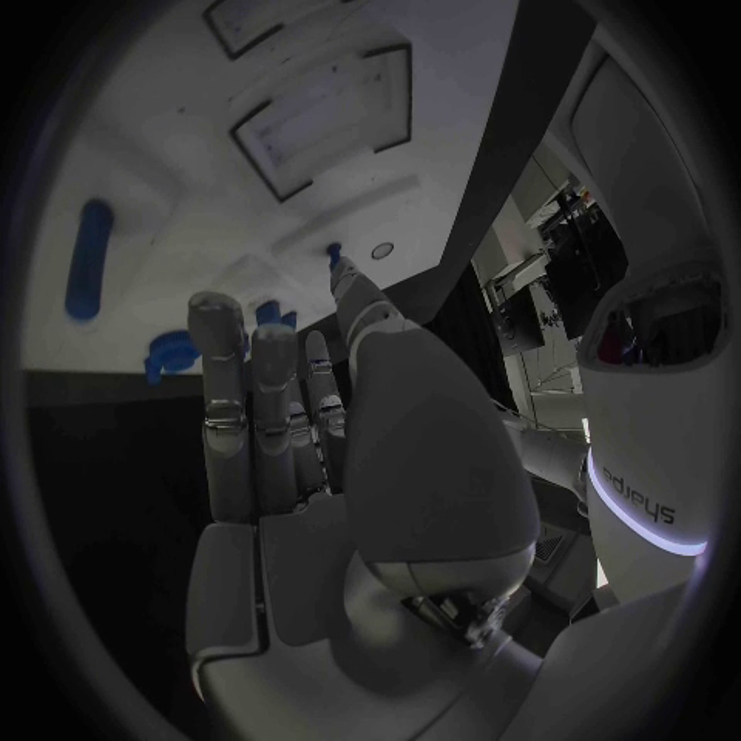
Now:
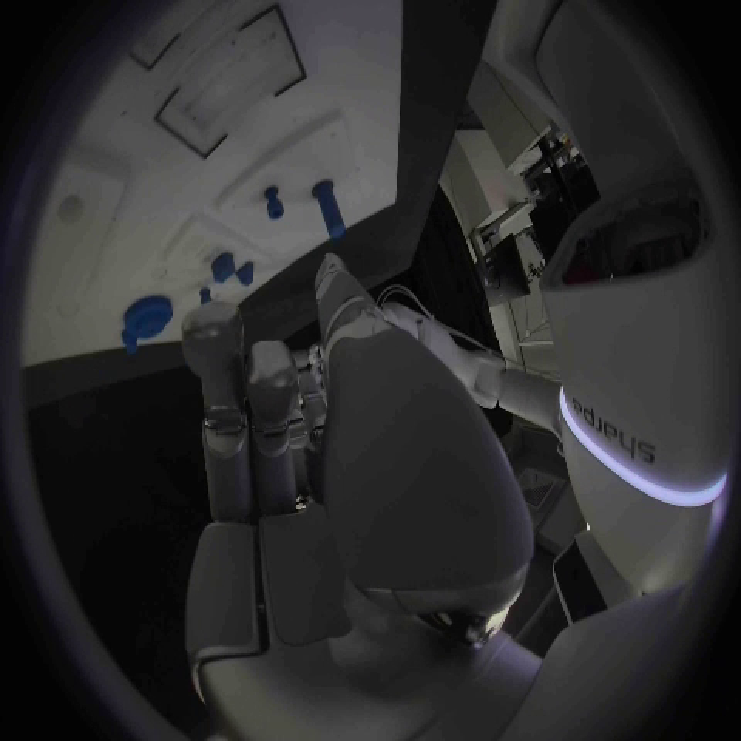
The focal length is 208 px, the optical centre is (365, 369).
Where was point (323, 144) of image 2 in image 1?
[395, 208]
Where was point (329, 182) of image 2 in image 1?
[390, 246]
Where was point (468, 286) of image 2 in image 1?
[484, 337]
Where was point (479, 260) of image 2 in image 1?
[494, 310]
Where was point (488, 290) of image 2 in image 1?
[502, 341]
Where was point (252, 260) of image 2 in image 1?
[297, 310]
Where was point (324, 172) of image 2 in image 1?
[388, 235]
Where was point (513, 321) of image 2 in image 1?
[524, 369]
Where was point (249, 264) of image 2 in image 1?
[293, 313]
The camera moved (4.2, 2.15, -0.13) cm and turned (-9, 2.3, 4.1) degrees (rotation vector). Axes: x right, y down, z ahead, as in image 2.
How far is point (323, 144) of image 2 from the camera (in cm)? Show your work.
Same point in image 1: (395, 208)
Lens distortion: too large to triangulate
Depth by eye: about 12.3 cm
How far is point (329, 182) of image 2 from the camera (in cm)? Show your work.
Same point in image 1: (390, 246)
Lens distortion: too large to triangulate
Depth by eye: about 16.5 cm
